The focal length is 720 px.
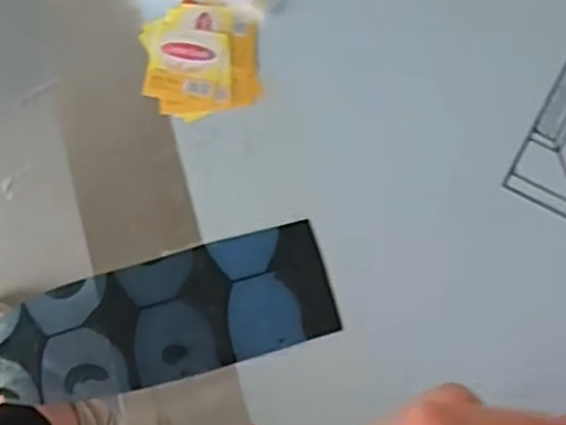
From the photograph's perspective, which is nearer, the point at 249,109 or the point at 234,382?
the point at 234,382

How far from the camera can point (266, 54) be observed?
39.5cm

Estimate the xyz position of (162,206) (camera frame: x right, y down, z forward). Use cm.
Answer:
(-6.2, -0.3, 36.6)

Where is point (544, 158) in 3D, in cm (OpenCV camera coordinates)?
(13.7, -2.8, 38.8)

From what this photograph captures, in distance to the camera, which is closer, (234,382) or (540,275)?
(234,382)

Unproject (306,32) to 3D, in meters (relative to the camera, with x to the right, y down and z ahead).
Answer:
(0.012, -0.099, 0.400)

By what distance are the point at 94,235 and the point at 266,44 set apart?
140 millimetres

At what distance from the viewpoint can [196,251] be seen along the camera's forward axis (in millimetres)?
365

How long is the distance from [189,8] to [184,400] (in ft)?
0.692

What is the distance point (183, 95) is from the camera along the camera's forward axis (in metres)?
0.384

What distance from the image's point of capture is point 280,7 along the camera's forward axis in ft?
1.322

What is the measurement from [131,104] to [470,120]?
182mm

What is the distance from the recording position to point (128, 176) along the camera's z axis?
367 millimetres

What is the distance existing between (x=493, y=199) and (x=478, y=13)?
0.353 feet

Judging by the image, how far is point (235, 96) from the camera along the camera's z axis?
38.6 centimetres

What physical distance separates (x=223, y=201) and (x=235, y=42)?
9.1 cm

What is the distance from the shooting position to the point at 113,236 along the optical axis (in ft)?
1.180

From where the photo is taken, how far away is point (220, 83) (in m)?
0.387

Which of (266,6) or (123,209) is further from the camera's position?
(266,6)

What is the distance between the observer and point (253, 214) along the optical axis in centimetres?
37.0

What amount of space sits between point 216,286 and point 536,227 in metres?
0.169
